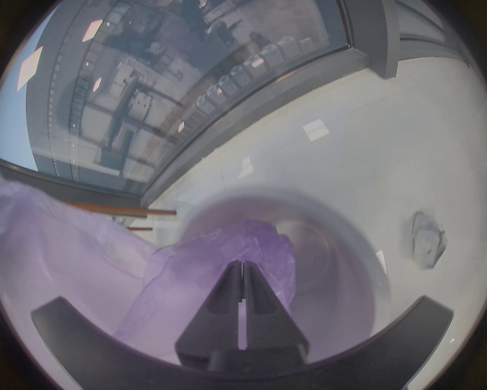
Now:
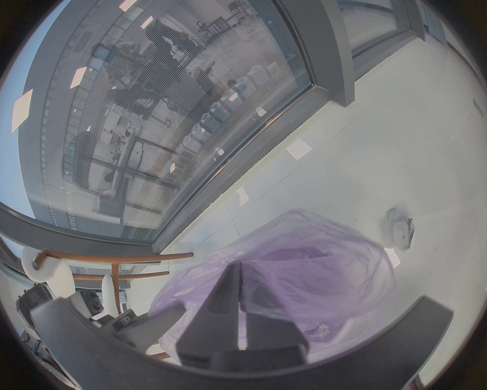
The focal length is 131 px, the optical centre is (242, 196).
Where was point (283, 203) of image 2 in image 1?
[287, 169]
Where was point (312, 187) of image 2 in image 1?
[328, 157]
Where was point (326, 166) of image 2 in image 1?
[351, 136]
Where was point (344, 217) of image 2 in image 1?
[359, 206]
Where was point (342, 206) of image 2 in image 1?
[361, 190]
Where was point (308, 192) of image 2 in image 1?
[322, 162]
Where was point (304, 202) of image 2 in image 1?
[314, 173]
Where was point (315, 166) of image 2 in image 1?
[337, 133]
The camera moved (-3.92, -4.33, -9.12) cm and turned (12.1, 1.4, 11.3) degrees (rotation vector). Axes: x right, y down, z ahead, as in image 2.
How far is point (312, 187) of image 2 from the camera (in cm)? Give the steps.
Match in image 1: (328, 157)
Lens distortion: too large to triangulate
Estimated depth ≈ 38.8 cm
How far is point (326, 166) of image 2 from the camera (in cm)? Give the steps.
Match in image 1: (351, 136)
Lens distortion: too large to triangulate
Estimated depth ≈ 37.3 cm
